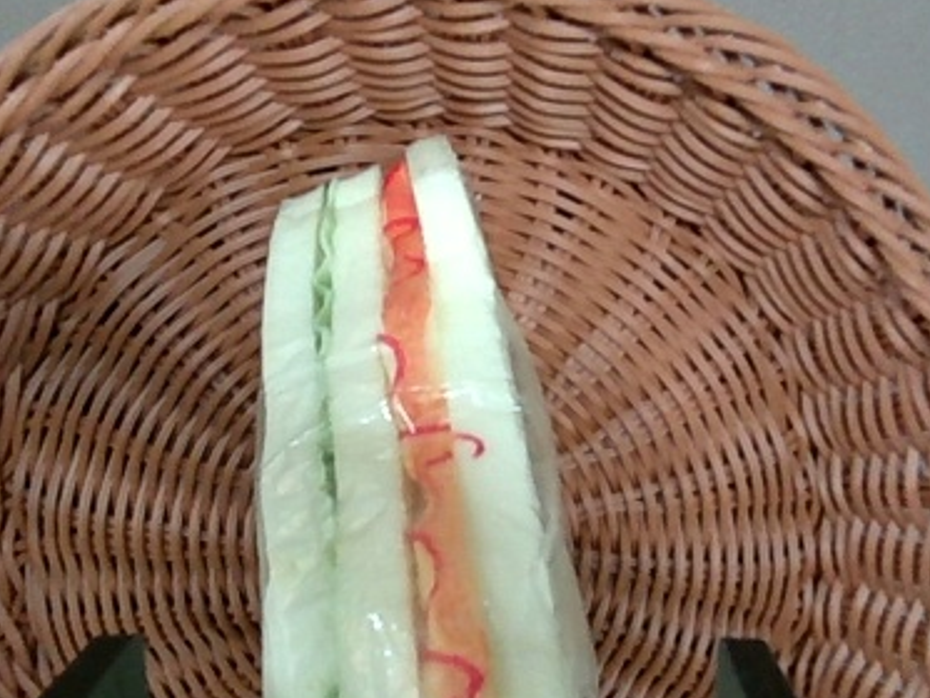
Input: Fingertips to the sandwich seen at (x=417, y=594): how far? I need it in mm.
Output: 14 mm
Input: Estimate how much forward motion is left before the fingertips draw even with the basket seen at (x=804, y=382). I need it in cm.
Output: 10.0 cm
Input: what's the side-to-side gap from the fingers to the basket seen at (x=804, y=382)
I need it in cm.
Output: right 9.1 cm
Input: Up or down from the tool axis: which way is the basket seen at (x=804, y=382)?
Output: up
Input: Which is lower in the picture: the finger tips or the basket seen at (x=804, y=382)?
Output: the finger tips
